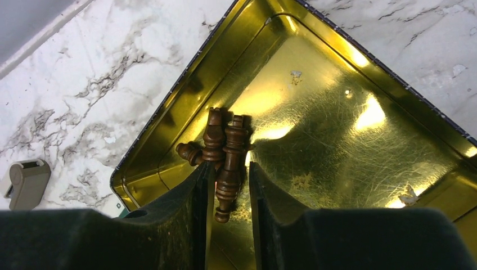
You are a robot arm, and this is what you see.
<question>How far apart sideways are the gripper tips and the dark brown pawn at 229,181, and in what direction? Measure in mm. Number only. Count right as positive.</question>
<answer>-2</answer>
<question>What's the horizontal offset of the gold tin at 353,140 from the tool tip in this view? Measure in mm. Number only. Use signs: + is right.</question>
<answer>79</answer>
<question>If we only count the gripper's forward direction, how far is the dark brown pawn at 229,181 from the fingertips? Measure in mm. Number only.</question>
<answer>7</answer>
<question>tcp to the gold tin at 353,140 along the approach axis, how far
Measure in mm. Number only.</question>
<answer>18</answer>
